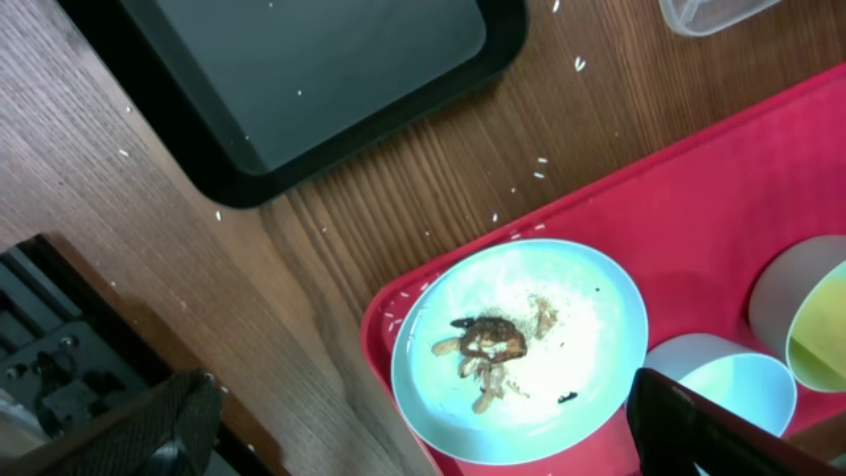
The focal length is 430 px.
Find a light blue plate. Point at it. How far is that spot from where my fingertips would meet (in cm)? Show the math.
Where the fingertips would meet: at (420, 391), depth ≈ 9.5 cm
Light blue plate: at (504, 436), depth ≈ 33.4 cm
Forward = object depth - fingertip depth = 33.4 - 9.5 = 23.9 cm
Right of the fingertips ≈ 6.3 cm
Down from the fingertips ≈ 12.1 cm
Total distance = √(forward² + right² + down²) = √(23.9² + 6.3² + 12.1²) = 27.5 cm
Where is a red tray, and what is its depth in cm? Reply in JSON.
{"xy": [697, 213], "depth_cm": 30.3}
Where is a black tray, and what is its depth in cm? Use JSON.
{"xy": [242, 171], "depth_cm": 25.1}
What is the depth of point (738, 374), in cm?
33.5
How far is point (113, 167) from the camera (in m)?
0.246
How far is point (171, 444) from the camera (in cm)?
8.0
